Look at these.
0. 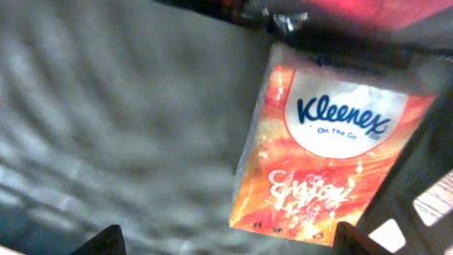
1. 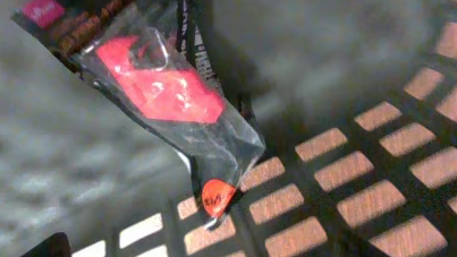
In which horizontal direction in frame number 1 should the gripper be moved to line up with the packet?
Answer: left
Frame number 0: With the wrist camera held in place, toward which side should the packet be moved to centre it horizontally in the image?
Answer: left
